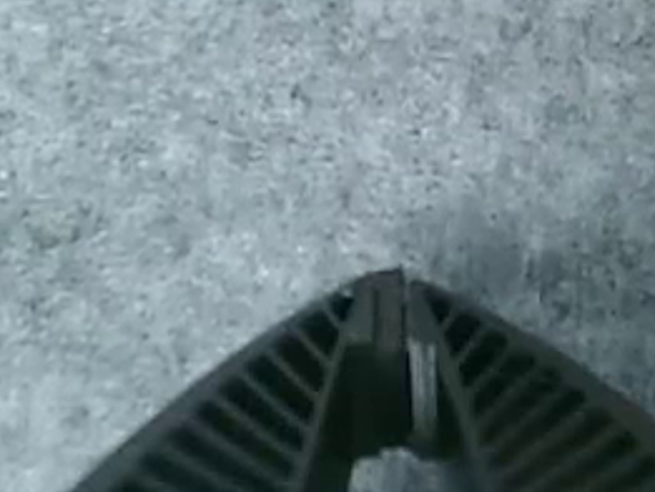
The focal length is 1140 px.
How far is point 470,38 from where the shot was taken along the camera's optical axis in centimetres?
17.9

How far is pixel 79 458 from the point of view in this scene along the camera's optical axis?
17.1 centimetres

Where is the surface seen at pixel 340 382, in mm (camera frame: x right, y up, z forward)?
(1, -13, 116)

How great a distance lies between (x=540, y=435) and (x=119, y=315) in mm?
86

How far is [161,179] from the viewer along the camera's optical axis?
178 millimetres

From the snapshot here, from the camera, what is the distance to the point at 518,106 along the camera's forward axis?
0.579 ft

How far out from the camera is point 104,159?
0.179 m

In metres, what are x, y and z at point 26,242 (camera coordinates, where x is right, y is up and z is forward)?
(-0.044, 0.001, 0.177)

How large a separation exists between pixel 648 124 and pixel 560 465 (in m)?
0.091

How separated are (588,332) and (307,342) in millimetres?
63

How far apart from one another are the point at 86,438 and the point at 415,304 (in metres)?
0.066

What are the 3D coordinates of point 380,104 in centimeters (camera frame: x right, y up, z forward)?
(0.8, 2.2, 17.8)

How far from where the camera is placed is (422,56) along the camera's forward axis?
17.9cm

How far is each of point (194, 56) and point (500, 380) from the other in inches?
3.51

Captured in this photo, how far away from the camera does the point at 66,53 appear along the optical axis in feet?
0.599

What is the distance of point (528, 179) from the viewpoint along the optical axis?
0.174m

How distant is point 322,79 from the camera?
179 mm

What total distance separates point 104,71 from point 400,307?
3.03 inches
